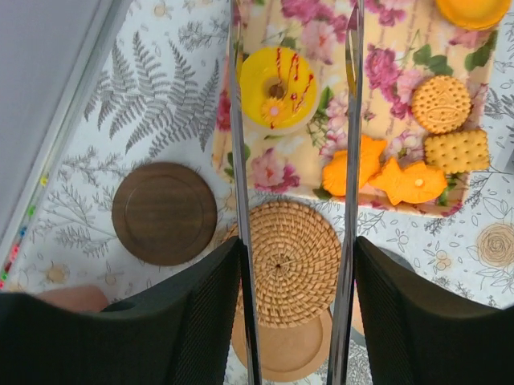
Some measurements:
Where would the floral tray at x=417, y=48 land, top or bottom, once the image is given a quarter-turn clockwise?

bottom

Which half of the photo, right or left, would you crop off to get rid of the part of the floral tray at x=417, y=48?

right

